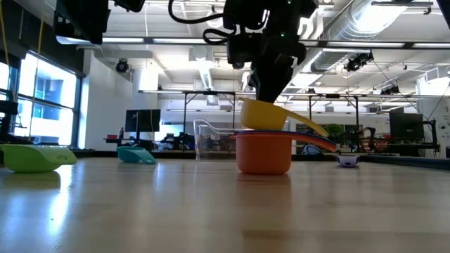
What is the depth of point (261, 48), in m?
0.305
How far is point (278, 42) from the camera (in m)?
0.301
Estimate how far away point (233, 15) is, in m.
0.396
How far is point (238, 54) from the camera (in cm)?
38.0
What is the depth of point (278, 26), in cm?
37.3
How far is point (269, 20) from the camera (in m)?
0.386
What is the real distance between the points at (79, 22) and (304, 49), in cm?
27.9
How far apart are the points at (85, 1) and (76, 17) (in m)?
0.033
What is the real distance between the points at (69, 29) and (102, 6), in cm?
12.3
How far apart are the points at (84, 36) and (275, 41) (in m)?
0.287
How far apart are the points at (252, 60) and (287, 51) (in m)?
0.117
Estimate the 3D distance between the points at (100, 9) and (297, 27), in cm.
29.1
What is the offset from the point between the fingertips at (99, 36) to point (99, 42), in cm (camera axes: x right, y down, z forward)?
-0.4, 0.4, 0.7
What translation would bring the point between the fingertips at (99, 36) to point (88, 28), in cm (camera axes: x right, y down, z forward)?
-1.7, -1.2, 0.6
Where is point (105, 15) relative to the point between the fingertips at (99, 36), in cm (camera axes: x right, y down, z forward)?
0.9, -2.2, -0.5
